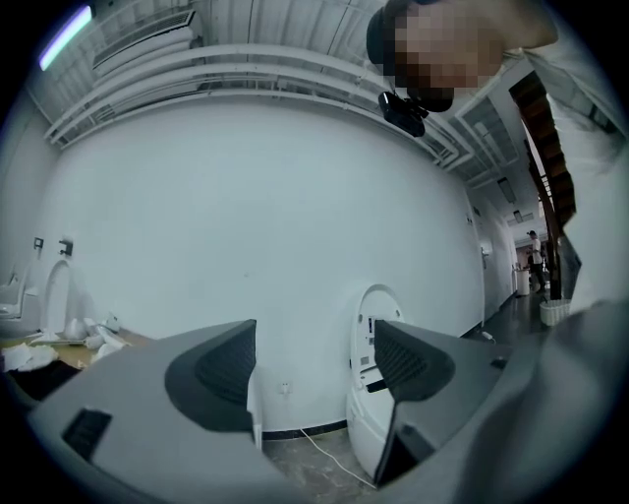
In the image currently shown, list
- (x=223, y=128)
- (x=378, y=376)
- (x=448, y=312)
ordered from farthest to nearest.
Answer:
(x=448, y=312), (x=223, y=128), (x=378, y=376)

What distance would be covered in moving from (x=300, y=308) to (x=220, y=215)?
25.64 inches

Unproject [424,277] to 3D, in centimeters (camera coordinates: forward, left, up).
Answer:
(100.2, -84.7, -20.1)

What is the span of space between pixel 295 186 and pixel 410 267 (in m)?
0.972

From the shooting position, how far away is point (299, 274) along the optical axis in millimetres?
760

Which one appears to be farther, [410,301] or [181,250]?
[410,301]

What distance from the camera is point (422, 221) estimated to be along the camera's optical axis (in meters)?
1.123

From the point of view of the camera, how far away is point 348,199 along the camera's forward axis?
944 mm

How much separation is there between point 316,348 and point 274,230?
0.668 meters

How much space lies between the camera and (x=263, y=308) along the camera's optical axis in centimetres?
67.8

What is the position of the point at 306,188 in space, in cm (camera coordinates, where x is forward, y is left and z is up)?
(87.6, 5.8, 38.9)

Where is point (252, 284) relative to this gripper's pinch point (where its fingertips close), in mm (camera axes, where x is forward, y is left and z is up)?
(577, 320, -111)

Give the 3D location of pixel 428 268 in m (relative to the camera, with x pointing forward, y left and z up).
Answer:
(1.034, -0.912, -0.137)

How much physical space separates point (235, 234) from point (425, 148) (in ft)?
7.144

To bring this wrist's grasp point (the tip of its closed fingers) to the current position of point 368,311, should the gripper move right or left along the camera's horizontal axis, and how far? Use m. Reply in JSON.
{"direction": "right", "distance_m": 0.277}

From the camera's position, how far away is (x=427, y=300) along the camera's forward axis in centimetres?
96.8

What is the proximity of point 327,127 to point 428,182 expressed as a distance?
47.88 inches

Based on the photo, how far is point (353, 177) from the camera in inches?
39.39

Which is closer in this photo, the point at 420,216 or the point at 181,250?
the point at 181,250

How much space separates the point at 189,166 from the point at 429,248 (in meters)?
1.898

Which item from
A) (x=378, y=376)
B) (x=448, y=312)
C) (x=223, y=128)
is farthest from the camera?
(x=448, y=312)

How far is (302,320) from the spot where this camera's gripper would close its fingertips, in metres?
0.679

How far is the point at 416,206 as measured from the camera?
45.05 inches

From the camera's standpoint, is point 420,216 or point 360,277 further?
point 420,216

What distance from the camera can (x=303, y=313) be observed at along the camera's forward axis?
2.372 ft

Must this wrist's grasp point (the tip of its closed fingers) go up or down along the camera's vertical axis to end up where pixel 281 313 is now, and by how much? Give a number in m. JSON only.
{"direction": "down", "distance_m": 0.255}

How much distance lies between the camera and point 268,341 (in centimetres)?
64.9
